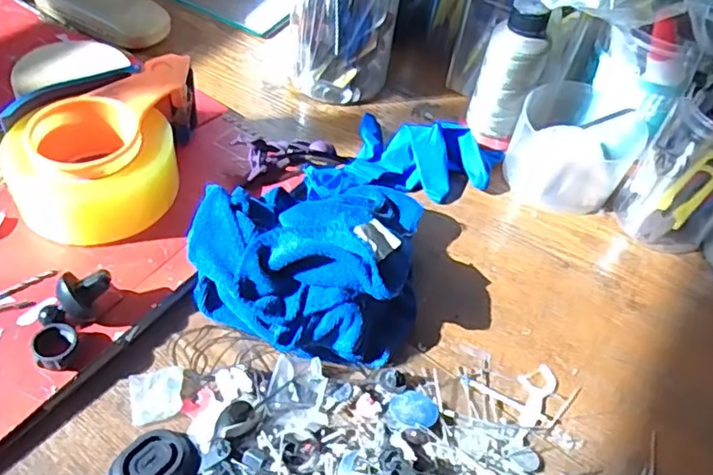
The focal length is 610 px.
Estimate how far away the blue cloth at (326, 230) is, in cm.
46.2
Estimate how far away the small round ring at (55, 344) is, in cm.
37.6
